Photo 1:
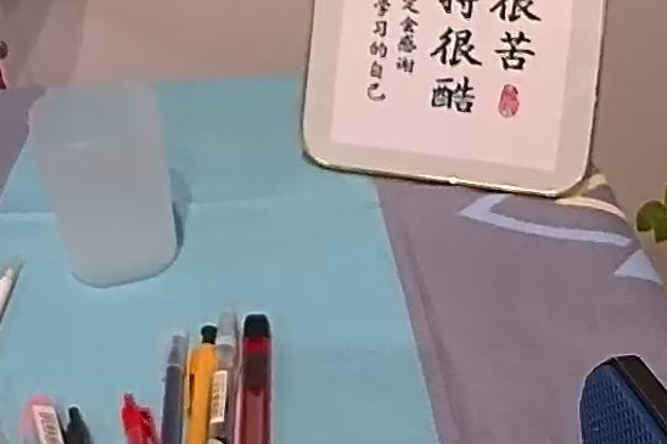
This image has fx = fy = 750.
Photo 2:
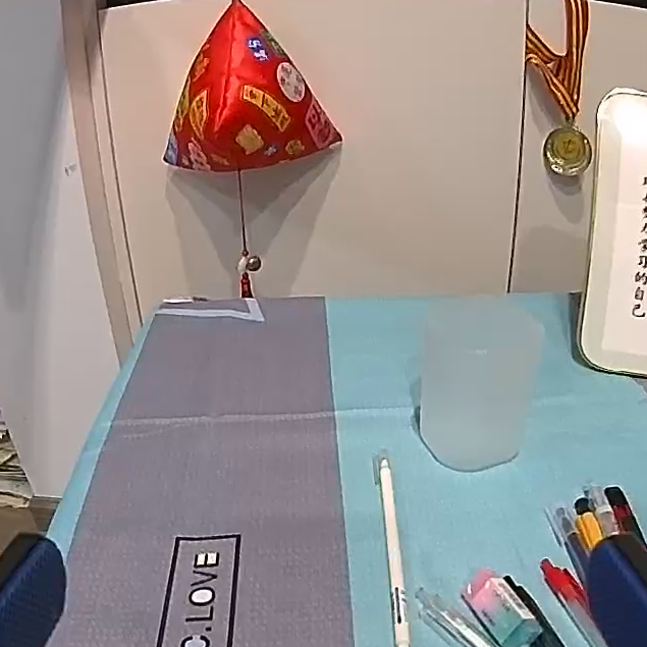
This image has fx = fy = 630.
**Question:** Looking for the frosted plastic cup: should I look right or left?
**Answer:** Right

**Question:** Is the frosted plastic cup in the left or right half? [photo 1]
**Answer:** Left

